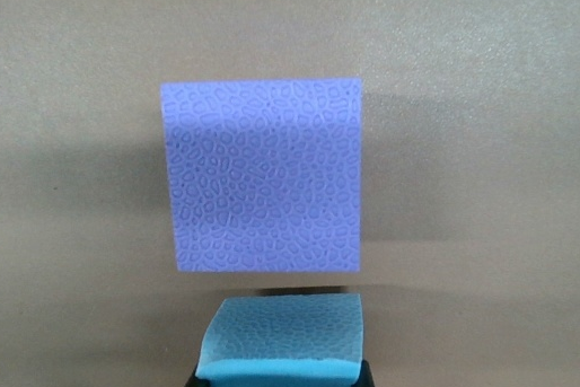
The purple block at (266, 176) has a width of 0.06 m.
In this image, the depth of the blue block at (279, 350) is roughly 0.14 m.
